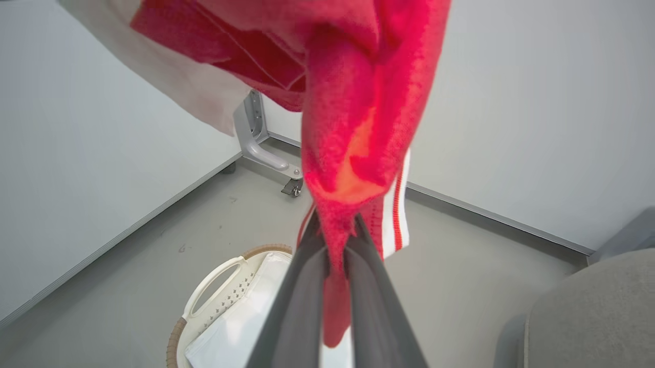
Measured from the camera, the closer of the spot at (94, 75) and the spot at (586, 220) is the spot at (94, 75).
The image puts the spot at (571, 299) at a depth of 0.318 meters.
Looking through the camera, the spot at (99, 183) is about 0.449 meters away.
From the lens, the spot at (530, 250) is about 0.604 meters away.
The distance between the camera and the spot at (596, 295) comes out to 0.282 meters.
In the real scene, the spot at (596, 295) and the spot at (530, 250) are separated by 0.370 meters, point to point.
